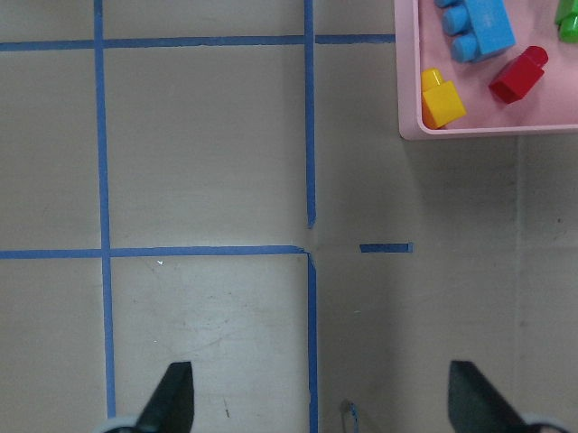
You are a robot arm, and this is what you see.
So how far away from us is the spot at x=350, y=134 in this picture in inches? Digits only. 18.9
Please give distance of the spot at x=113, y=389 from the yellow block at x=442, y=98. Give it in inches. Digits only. 19.3
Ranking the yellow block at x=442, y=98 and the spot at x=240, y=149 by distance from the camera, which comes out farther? spot at x=240, y=149
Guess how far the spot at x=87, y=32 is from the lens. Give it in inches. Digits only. 18.8
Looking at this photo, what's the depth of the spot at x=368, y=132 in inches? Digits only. 18.9
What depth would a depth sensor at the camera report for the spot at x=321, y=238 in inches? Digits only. 19.2
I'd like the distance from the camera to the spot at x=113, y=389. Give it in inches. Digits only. 19.6
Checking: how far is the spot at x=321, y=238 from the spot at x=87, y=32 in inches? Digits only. 14.1
